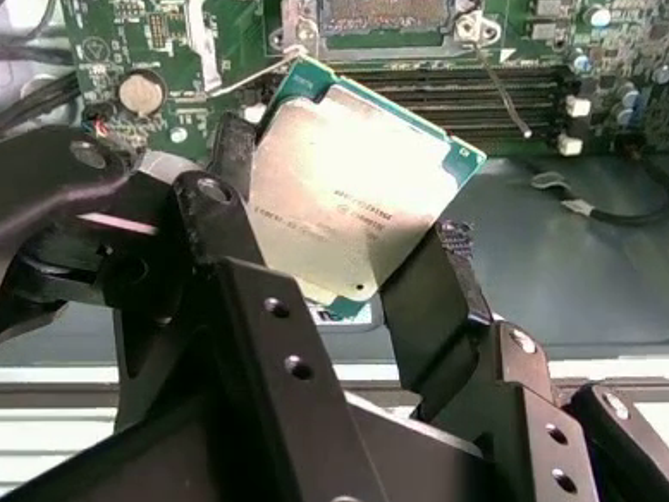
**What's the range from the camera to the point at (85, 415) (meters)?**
About 0.228 m

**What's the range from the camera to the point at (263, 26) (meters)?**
About 0.301 m

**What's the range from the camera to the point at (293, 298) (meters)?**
About 0.092 m

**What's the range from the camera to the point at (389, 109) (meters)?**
About 0.137 m

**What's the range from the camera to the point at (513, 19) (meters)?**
About 0.303 m

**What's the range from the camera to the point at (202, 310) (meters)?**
About 0.091 m

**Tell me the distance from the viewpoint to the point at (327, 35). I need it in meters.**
About 0.301 m

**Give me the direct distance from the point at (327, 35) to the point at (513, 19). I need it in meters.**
About 0.082 m

